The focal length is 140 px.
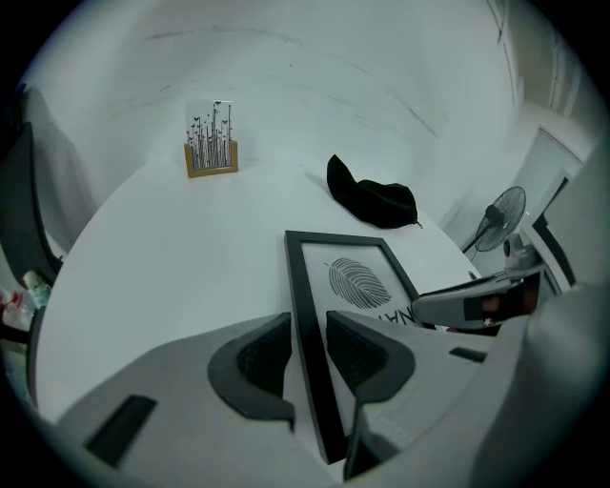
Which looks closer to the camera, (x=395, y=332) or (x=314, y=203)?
(x=395, y=332)

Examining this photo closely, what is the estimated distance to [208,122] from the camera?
0.19m

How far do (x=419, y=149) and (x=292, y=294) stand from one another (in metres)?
0.75

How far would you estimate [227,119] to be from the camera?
0.21 metres

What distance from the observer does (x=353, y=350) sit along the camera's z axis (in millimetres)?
73

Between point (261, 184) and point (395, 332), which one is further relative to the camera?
point (261, 184)

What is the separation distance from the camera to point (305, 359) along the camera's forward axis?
99 millimetres

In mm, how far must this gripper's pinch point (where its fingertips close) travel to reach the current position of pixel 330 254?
62

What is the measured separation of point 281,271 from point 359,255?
9.1 centimetres

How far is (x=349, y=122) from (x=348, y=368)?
0.51 metres

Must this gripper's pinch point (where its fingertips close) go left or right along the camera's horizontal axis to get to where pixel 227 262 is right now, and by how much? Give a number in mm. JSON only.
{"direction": "left", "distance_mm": 85}

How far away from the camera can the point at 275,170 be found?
32.3 centimetres

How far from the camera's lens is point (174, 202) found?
165 millimetres

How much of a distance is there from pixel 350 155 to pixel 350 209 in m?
0.27

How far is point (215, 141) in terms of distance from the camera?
0.22 meters

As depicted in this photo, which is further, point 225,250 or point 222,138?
point 222,138

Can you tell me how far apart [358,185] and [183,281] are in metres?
0.31

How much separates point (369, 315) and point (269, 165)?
1.237 ft

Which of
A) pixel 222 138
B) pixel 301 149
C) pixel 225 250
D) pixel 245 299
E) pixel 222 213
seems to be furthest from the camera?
pixel 301 149

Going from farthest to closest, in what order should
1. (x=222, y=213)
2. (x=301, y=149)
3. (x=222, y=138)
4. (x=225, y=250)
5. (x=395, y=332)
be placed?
(x=301, y=149) > (x=222, y=138) > (x=222, y=213) > (x=225, y=250) > (x=395, y=332)

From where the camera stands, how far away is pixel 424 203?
0.77 meters

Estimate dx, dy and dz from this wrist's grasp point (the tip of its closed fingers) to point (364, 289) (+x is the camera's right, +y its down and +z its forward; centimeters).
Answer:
(5.4, -0.4, 3.2)

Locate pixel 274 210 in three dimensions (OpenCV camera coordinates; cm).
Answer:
(-4.6, -4.9, 21.1)

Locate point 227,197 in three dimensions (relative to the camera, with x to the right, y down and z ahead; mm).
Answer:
(-122, -70, 203)

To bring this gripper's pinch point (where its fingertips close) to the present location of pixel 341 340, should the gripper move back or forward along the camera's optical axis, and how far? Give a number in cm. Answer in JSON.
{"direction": "back", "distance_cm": 2.5}

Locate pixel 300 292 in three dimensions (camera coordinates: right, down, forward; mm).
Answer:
(-4, 45, 126)

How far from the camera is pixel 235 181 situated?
244 millimetres
